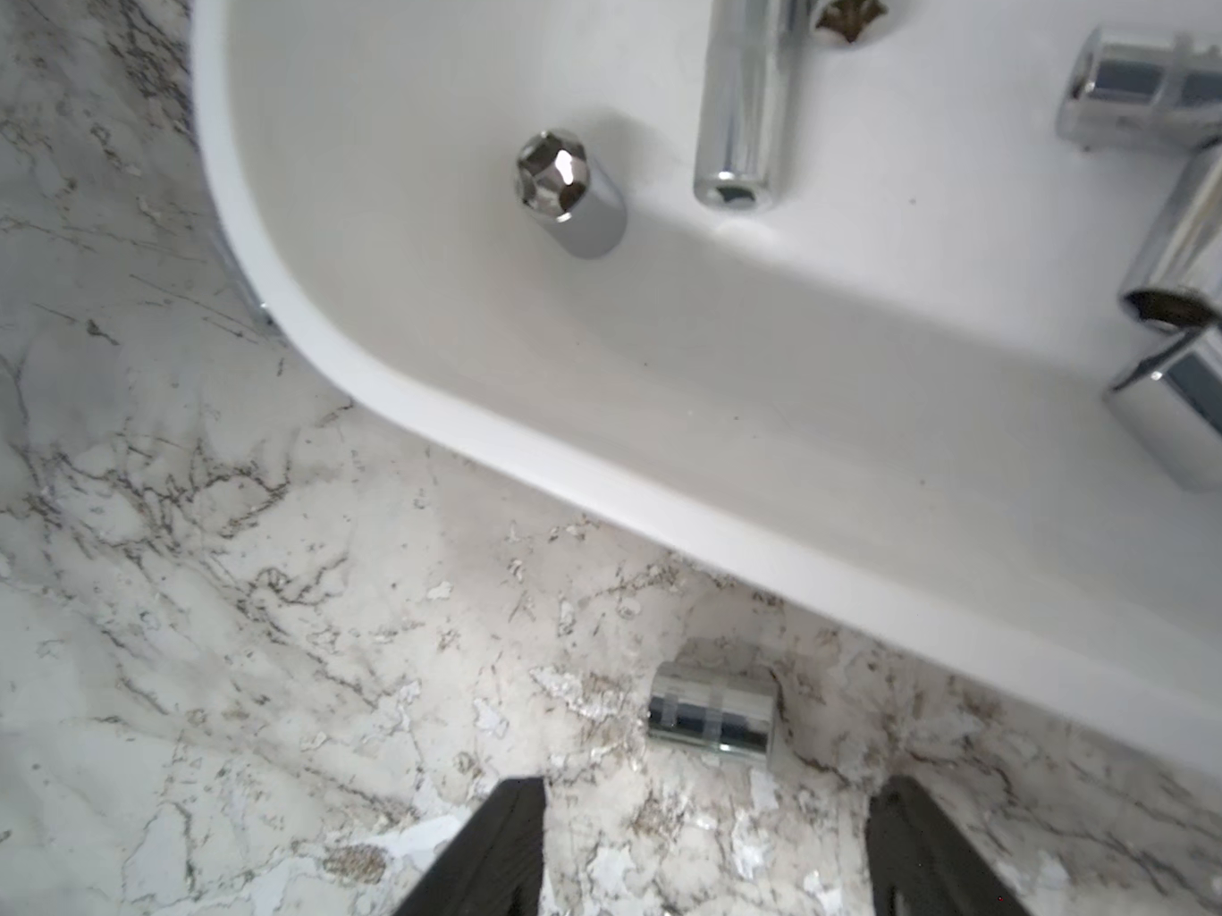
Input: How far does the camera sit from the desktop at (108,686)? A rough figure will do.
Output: about 6 inches
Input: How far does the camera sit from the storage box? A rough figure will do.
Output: about 3 inches
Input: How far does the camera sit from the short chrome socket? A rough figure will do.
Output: about 5 inches
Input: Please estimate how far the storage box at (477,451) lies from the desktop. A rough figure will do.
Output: about 7 inches
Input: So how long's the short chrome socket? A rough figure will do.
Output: about 1 inch
